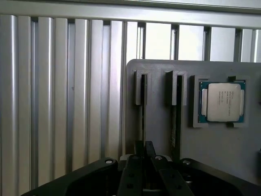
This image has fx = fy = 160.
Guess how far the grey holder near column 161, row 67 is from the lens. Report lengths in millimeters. 181
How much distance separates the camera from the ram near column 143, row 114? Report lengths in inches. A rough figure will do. 7
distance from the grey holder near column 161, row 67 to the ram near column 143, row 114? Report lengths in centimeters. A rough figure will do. 6
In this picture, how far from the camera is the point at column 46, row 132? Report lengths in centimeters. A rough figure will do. 18
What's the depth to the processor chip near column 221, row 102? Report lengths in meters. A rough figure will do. 0.17
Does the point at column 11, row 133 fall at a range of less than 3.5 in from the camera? no
